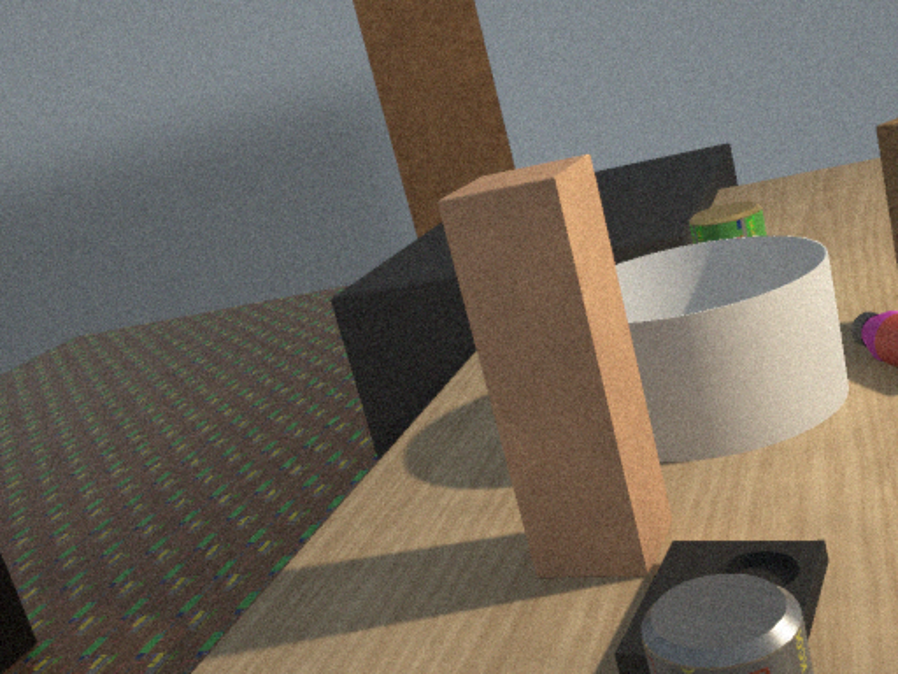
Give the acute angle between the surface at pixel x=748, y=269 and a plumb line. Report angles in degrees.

0

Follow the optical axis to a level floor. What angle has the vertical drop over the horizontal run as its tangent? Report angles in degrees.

14

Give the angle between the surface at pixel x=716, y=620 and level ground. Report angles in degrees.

0

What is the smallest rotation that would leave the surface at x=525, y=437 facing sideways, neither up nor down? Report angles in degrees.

0

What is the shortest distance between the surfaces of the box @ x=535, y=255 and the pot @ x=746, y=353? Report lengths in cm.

9.2

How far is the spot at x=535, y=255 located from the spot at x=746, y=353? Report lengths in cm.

23.5

